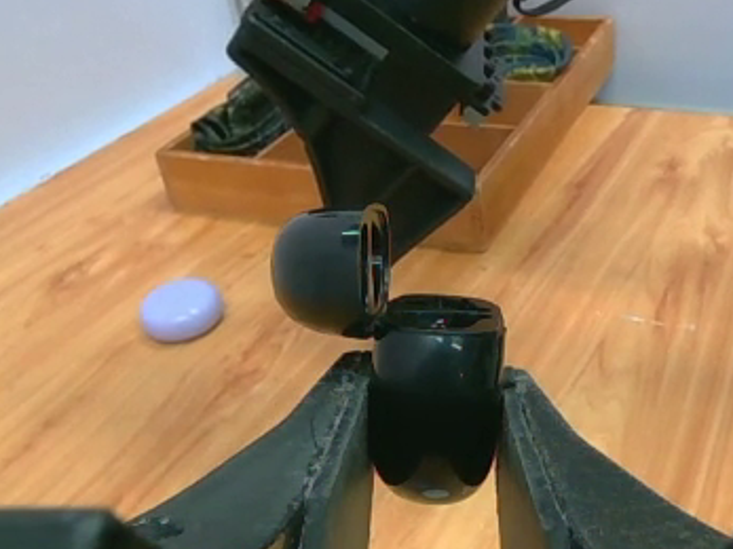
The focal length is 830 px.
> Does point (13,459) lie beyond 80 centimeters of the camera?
No.
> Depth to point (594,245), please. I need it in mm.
519 millimeters.
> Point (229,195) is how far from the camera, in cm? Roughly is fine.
62 centimeters.
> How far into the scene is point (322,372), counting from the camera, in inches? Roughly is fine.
18 inches.
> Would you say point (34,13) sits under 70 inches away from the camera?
Yes.
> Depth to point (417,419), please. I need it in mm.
120 millimeters.
